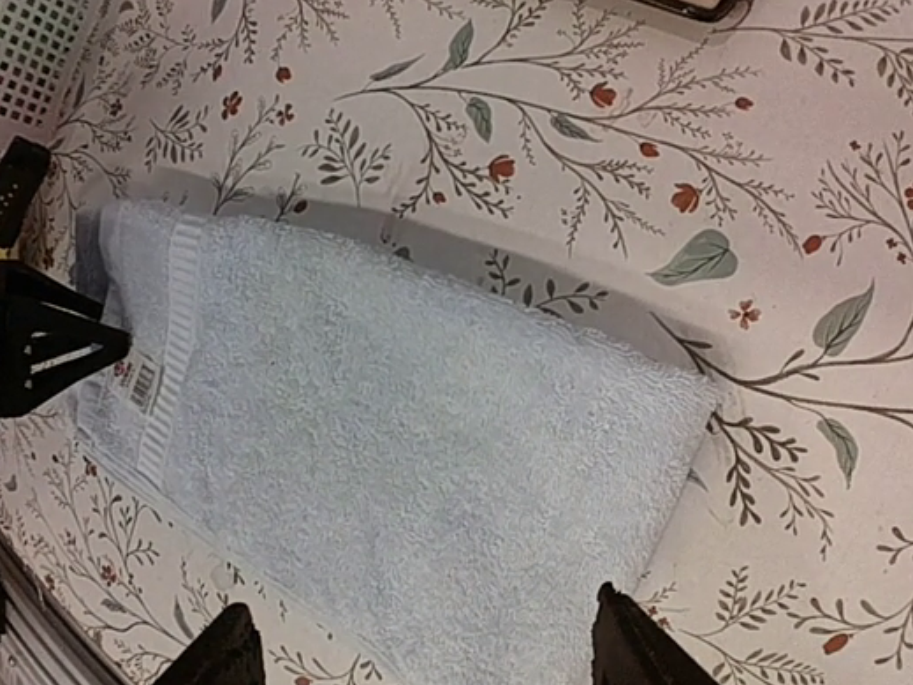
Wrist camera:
Does the white barcode label lie left or right of the jaws?
Answer:
left
my fingertips and the towel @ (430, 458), less than 220 mm apart?
Answer:
yes
Would a 110 mm advance of the TCP along its approach vector fall short of the white barcode label?
Answer:
yes
